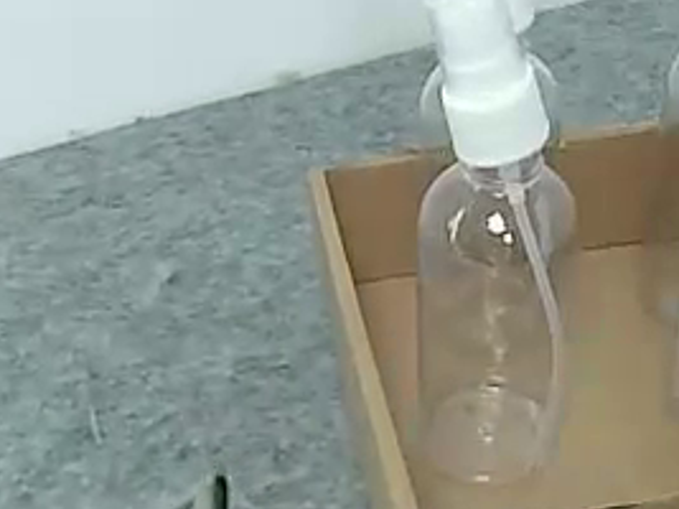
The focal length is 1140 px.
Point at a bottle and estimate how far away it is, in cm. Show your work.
Location: (494, 215)
Opposite edges: (421, 224), (574, 230)
Apparent size = sqrt((574 - 421)^2 + (230 - 224)^2) = 153 px
True size: about 3.9 cm
Distance = focal length * true size / apparent size = 1140 * 3.9 / 153 = 29.1 cm
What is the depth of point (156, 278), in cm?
42.2
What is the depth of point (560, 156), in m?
0.387
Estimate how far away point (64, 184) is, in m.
0.476
